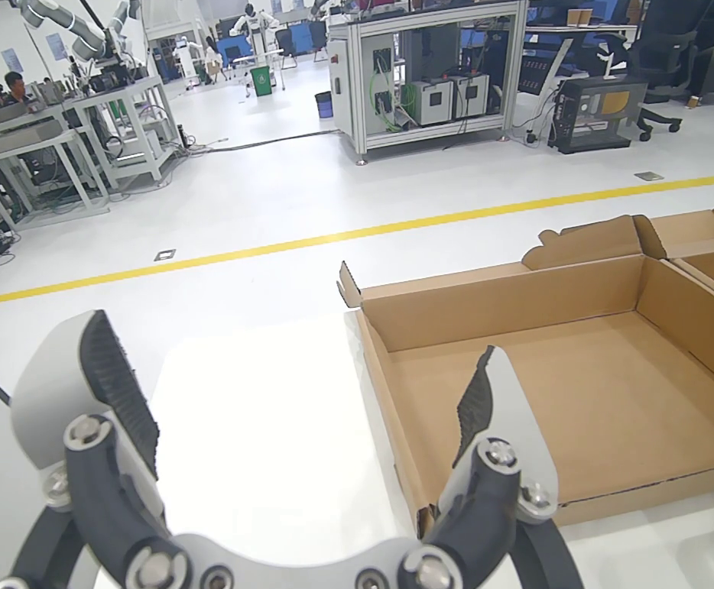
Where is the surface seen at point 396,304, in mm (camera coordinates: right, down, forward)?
(42, 11, 410)

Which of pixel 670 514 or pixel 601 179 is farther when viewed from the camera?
pixel 601 179

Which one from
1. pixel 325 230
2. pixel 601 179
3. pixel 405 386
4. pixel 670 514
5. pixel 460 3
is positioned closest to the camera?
pixel 670 514

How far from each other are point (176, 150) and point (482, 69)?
115.60 inches

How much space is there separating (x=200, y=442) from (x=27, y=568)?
11.95 inches

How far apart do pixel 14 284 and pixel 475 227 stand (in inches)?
112.94

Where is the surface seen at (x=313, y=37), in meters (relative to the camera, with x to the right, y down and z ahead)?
(-0.676, -4.033, 5.938)

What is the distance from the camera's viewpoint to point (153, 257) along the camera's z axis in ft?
7.038

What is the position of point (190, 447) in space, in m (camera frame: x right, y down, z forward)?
(-0.161, 0.149, 0.324)

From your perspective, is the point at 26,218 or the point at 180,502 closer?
the point at 180,502

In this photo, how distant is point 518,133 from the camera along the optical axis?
127.28 inches

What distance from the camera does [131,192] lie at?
3147 mm

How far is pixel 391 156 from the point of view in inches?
120.58

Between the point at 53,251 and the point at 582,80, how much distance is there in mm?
3928

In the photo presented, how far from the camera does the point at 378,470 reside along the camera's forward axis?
31.2 centimetres

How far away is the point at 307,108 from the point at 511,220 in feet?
11.254

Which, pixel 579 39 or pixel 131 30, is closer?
pixel 579 39

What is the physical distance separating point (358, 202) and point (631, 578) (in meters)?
2.370

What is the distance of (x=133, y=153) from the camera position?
334.1 cm

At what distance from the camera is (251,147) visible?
12.619 feet

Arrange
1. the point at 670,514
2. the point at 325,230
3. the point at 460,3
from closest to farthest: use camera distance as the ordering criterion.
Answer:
the point at 670,514 → the point at 325,230 → the point at 460,3

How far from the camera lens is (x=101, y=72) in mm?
3007

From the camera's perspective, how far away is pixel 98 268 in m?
2.098
